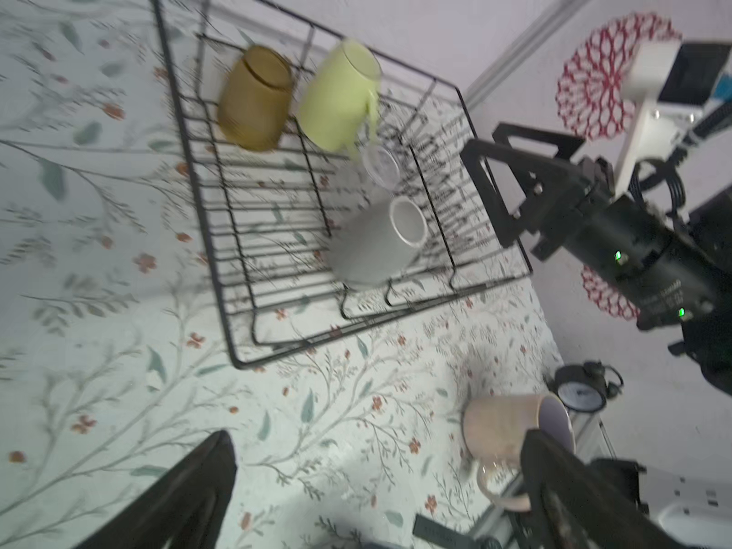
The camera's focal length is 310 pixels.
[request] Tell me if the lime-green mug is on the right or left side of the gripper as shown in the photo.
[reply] left
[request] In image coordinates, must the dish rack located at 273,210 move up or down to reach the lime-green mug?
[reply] up
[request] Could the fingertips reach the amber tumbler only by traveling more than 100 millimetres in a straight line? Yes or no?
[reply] Yes.
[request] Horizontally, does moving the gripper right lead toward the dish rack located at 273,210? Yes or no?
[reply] No.
